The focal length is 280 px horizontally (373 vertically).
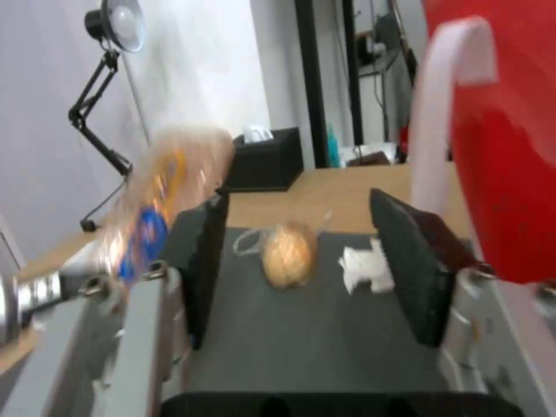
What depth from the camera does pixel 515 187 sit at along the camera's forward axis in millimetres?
136

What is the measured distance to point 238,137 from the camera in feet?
2.847

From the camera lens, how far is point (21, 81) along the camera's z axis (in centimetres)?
108.6

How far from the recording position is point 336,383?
303 mm

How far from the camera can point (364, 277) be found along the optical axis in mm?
391

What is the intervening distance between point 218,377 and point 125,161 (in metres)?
0.768

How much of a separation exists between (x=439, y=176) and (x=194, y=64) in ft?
2.812

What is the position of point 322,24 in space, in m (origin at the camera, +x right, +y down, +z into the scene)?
(0.162, -0.519, 1.072)

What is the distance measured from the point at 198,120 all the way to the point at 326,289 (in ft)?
2.284

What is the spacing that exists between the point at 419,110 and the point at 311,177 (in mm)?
598

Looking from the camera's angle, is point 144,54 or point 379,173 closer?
point 379,173

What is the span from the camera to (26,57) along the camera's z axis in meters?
1.089

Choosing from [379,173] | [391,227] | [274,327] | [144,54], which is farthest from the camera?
[144,54]

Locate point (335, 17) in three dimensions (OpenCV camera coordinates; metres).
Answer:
(0.233, -0.595, 1.182)

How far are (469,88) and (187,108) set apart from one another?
915mm

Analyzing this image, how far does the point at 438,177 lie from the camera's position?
17.1 cm

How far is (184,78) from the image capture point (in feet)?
2.995

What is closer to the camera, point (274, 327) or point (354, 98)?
point (274, 327)

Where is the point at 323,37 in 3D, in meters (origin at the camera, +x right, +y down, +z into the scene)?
(0.169, -0.487, 1.085)

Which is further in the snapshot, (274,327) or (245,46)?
(245,46)

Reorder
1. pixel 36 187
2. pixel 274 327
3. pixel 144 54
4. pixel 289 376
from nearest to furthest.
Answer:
pixel 289 376
pixel 274 327
pixel 144 54
pixel 36 187

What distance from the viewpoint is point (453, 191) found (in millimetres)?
534

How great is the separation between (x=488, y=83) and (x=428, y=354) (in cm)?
24.0
